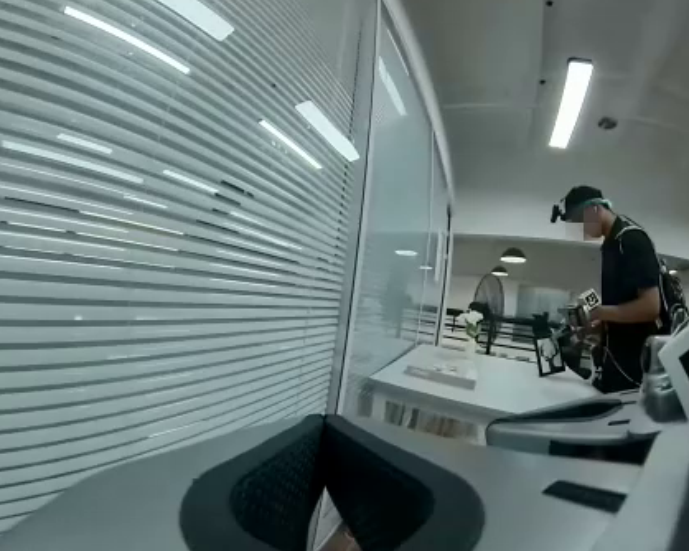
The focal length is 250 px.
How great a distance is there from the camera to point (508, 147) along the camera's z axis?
240.2 centimetres

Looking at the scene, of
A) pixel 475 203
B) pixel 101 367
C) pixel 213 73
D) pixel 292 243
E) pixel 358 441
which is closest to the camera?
pixel 358 441

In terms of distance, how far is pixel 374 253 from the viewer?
0.65m

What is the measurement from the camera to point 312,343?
44.9cm

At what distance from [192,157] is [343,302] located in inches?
15.76

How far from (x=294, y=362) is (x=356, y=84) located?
23.61 inches

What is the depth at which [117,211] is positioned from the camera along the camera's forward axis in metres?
0.16

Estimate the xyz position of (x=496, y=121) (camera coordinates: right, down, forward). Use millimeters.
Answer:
(1609, -1635, 2214)

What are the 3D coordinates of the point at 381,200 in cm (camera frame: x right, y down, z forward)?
(9.9, -20.1, 65.3)

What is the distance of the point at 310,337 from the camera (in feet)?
1.45

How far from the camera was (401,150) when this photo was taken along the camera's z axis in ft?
2.56

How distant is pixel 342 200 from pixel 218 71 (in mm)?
314

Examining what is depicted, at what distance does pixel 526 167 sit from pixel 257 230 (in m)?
3.17

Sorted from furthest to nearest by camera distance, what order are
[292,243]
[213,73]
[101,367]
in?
1. [292,243]
2. [213,73]
3. [101,367]

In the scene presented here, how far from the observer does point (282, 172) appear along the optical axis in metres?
0.34

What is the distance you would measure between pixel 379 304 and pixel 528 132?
113.48 inches

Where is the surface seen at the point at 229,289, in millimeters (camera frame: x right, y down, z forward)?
(-135, 15, 275)

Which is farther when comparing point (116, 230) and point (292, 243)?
point (292, 243)

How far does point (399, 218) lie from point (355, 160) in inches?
12.95

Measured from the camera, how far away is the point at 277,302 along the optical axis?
35.4 centimetres

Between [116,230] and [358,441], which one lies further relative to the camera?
[116,230]

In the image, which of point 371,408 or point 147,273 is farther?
point 371,408

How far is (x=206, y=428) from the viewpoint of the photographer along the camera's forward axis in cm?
24.7
